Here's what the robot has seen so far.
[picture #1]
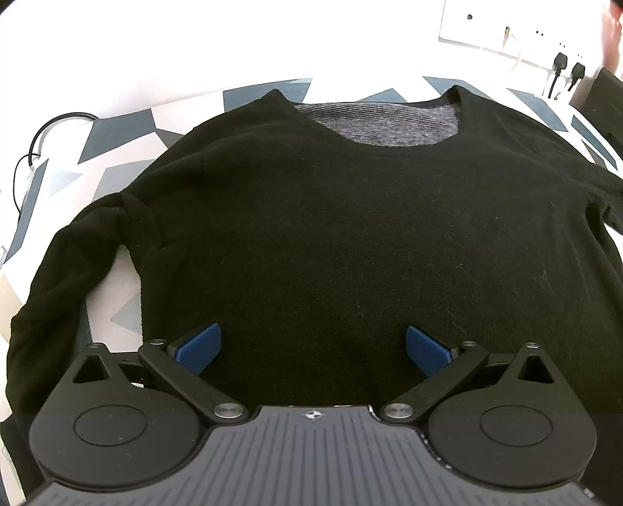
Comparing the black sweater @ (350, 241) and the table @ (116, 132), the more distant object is the table.
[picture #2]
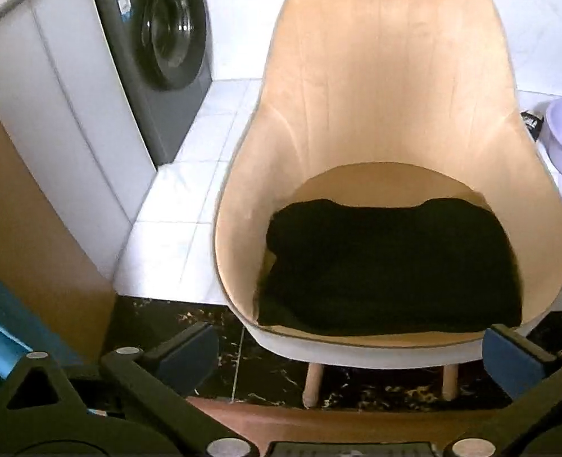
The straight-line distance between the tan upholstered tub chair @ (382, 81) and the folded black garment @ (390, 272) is 33.3 centimeters.
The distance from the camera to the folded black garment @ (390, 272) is 64.2 centimeters.
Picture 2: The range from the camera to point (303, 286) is 64.6 centimeters.
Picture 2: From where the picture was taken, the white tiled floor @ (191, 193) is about 138.4 centimeters away.
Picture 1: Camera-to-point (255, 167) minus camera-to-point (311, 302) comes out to 4.6 centimeters.
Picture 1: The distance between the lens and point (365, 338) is 13.9 centimeters.
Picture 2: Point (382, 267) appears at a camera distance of 65.0 centimeters.
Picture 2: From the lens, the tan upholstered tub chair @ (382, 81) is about 68.8 centimeters away.
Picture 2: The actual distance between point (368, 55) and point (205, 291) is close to 76.6 centimeters.
